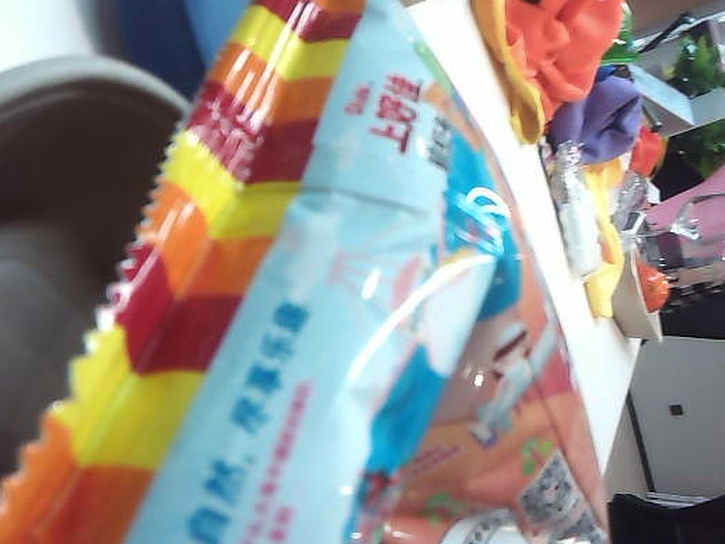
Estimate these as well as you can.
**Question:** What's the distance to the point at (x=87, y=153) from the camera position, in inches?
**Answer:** 5.8

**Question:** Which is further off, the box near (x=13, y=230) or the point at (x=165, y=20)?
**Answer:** point at (x=165, y=20)

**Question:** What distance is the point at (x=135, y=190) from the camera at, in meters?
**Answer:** 0.160

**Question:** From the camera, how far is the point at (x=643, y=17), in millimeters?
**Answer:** 1125

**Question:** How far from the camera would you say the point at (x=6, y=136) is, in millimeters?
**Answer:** 126

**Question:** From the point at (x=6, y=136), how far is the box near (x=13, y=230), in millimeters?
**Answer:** 34

